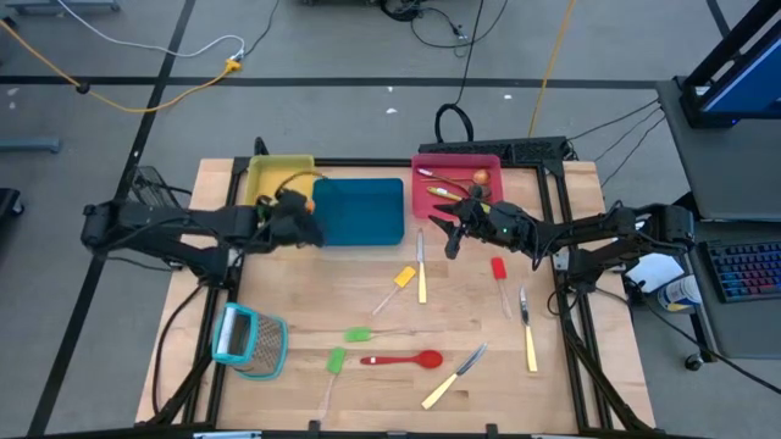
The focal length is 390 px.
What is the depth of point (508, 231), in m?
0.799
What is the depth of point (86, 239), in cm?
69.2
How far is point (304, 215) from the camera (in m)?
0.768
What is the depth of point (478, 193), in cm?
91.6
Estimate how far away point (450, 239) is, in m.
0.862
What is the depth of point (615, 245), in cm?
81.0
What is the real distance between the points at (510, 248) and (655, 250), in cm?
27.1
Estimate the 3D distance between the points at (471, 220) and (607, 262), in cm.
30.4
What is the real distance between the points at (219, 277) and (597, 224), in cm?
82.6
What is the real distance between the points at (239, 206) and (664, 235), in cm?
76.8
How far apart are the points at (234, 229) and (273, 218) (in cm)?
7.9
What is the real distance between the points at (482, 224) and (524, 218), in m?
0.109
